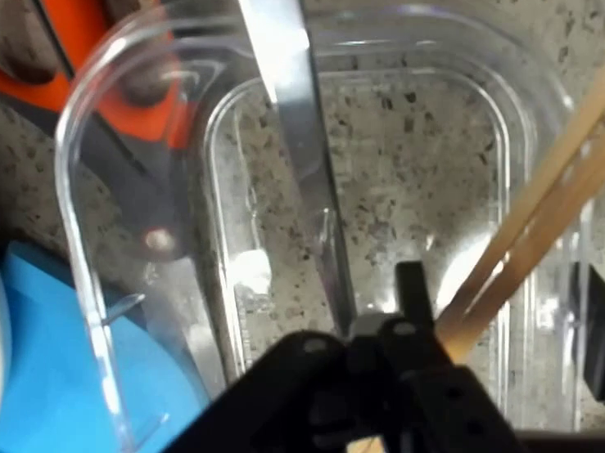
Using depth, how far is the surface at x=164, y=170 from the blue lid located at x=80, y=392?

around 10 centimeters

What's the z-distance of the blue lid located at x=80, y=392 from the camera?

around 24 centimeters

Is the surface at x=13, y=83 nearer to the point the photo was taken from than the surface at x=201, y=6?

no

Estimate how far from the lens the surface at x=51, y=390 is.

around 24 centimeters

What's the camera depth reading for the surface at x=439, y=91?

around 18 centimeters

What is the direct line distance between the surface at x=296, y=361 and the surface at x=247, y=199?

around 10 centimeters

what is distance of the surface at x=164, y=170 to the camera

around 20 centimeters

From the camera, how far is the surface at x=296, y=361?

around 12 centimeters

